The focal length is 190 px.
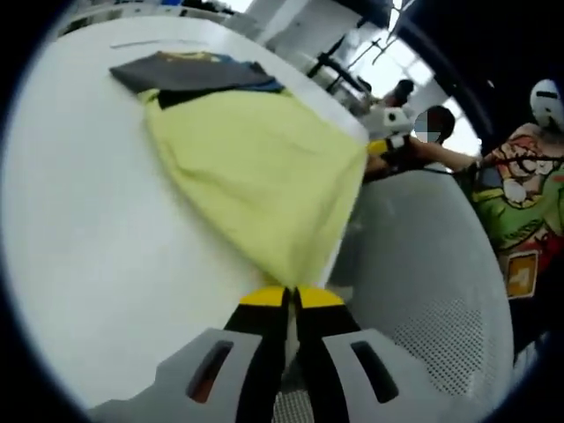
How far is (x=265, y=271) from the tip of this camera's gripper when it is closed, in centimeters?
1.8

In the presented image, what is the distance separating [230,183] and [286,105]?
25.0 centimetres

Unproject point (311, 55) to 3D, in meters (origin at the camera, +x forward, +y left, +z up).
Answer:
(3.304, -0.511, 3.544)

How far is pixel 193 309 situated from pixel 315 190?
171 mm

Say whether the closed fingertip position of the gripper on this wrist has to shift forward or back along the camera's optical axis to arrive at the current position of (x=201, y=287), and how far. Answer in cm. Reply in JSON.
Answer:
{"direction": "back", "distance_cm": 2.2}

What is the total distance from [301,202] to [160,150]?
5.66 inches

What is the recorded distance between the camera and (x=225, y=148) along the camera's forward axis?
0.566ft

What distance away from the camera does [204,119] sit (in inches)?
6.97

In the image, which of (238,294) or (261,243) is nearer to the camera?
(238,294)

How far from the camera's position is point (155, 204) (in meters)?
0.109

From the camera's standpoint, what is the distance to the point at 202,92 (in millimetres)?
201

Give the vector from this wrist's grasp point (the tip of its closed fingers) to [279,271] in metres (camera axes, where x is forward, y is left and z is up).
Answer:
(0.008, 0.005, 0.002)

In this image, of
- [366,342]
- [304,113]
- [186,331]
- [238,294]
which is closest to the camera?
[366,342]

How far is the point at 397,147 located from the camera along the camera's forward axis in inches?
14.56

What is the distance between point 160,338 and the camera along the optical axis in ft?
0.223

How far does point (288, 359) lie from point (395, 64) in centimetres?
487.4

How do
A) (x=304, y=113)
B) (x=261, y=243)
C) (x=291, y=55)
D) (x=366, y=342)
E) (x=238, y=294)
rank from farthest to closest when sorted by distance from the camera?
1. (x=291, y=55)
2. (x=304, y=113)
3. (x=261, y=243)
4. (x=238, y=294)
5. (x=366, y=342)

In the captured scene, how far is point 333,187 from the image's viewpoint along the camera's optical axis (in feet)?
0.801

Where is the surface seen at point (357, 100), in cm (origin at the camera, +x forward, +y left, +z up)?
(180.2, -77.7, 122.3)

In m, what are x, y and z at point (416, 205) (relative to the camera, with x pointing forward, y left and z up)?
(0.207, -0.167, 0.001)

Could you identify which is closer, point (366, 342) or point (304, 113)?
point (366, 342)

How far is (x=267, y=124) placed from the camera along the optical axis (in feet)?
0.794

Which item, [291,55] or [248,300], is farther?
[291,55]

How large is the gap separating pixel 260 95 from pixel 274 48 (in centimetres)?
434.4

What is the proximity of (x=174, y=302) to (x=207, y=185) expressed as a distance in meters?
0.093

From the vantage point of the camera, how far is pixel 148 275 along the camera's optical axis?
0.084 metres

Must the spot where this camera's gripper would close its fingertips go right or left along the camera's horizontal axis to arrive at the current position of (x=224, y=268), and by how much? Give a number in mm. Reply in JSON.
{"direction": "left", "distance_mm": 42}
